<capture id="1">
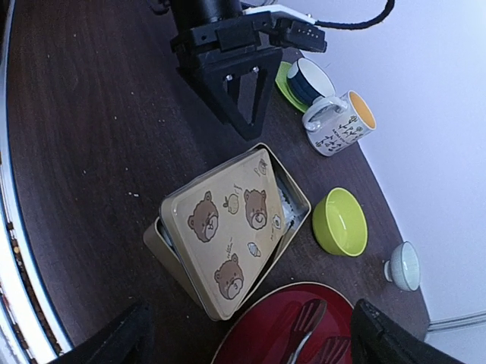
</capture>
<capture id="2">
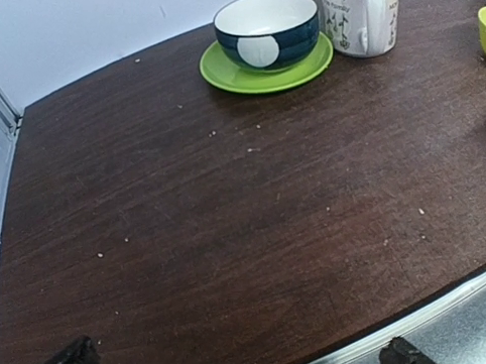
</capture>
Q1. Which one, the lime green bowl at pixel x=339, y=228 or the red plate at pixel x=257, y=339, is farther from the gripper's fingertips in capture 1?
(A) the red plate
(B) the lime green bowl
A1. B

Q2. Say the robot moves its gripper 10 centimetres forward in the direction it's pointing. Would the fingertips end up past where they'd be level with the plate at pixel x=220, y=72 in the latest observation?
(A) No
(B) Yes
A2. A

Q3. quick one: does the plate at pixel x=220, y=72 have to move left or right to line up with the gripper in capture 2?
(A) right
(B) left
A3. A

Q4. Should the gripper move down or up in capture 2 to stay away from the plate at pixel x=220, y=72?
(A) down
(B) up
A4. A

